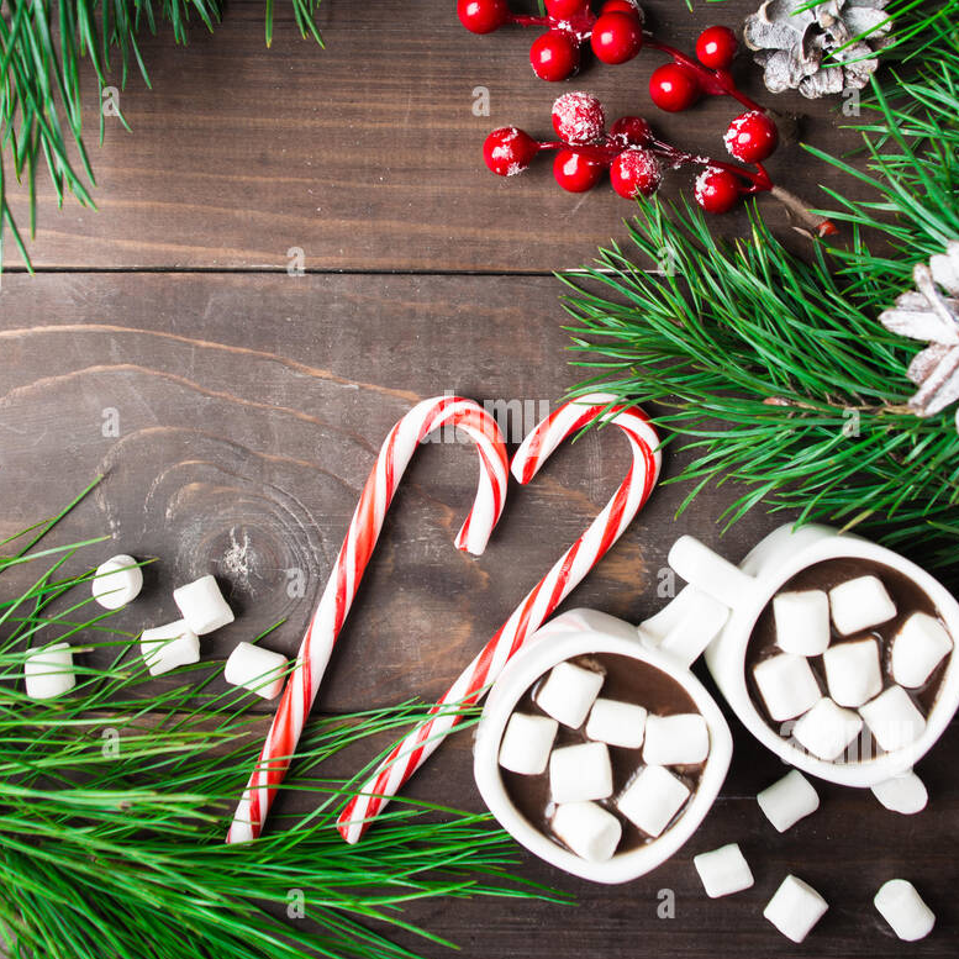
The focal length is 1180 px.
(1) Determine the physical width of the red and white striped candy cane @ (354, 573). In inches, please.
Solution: 1.8
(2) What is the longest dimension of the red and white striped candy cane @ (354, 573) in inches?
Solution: 6.1
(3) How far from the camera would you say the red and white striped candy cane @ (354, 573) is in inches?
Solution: 14.5
